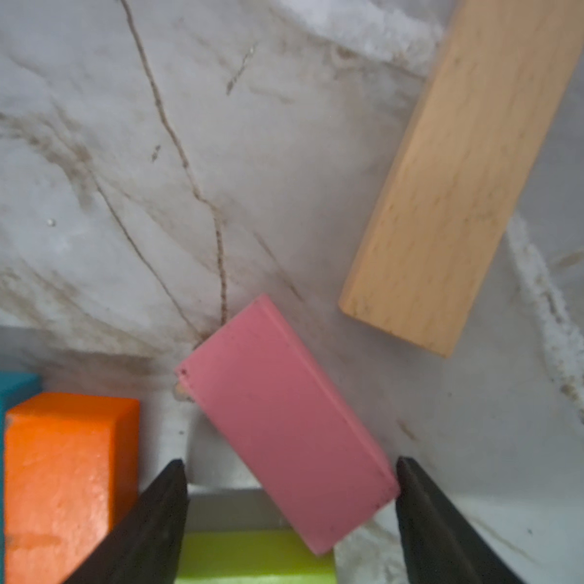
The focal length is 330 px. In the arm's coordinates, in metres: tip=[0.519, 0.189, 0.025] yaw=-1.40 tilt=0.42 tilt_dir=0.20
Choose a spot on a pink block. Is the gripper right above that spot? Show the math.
Pink block: pixel (288, 434)
Where the gripper would land: (295, 477)
Gap right in the image ≈ -0.002 m
Gap up in the image ≈ 0.018 m
Image right, in the arm's axes = (cos(yaw), sin(yaw)) = (cos(-1.40), sin(-1.40)) = (0.170, -0.985)
Image up, in the arm's axes = (-sin(yaw), cos(yaw)) = (0.985, 0.170)
Move = gap right × image right + gap up × image up = -0.002 × (0.170, -0.985) + 0.018 × (0.985, 0.170) = (0.017, 0.005) m
Goal = tip + move = (0.519, 0.189) + (0.017, 0.005) = (0.536, 0.194) m
Distance to move = √(0.017² + 0.005²) = 0.018 m
Lined up (within 0.02 m)? 0.018 < 0.02, so yes
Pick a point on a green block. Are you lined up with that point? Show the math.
Green block: pixel (251, 557)
Where the gripper would land: (295, 477)
Gap right in the image ≈ -0.012 m
Gap up in the image ≈ -0.018 m
Image right, in the arm's axes = (cos(yaw), sin(yaw)) = (cos(-1.40), sin(-1.40)) = (0.170, -0.985)
Image up, in the arm's axes = (-sin(yaw), cos(yaw)) = (0.985, 0.170)
Move = gap right × image right + gap up × image up = -0.012 × (0.170, -0.985) + (-0.018) × (0.985, 0.170) = (-0.020, 0.009) m
Goal = tip + move = (0.519, 0.189) + (-0.020, 0.009) = (0.499, 0.198) m
Distance to move = √((-0.020)² + 0.009²) = 0.022 m
Lined up (within 0.02 m)? 0.022 ≥ 0.02, so no
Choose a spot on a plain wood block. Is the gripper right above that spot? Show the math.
Plain wood block: pixel (464, 177)
Where the gripper would land: (295, 477)
Gap right in the image ≈ 0.040 m
Gap up in the image ≈ 0.076 m
Image right, in the arm's axes = (cos(yaw), sin(yaw)) = (cos(-1.40), sin(-1.40)) = (0.170, -0.985)
Image up, in the arm's axes = (-sin(yaw), cos(yaw)) = (0.985, 0.170)
Move = gap right × image right + gap up × image up = 0.040 × (0.170, -0.985) + 0.076 × (0.985, 0.170) = (0.082, -0.026) m
Goal = tip + move = (0.519, 0.189) + (0.082, -0.026) = (0.601, 0.163) m
Distance to move = √(0.082² + (-0.026)²) = 0.086 m
Lined up (within 0.02 m)? 0.086 ≥ 0.02, so no
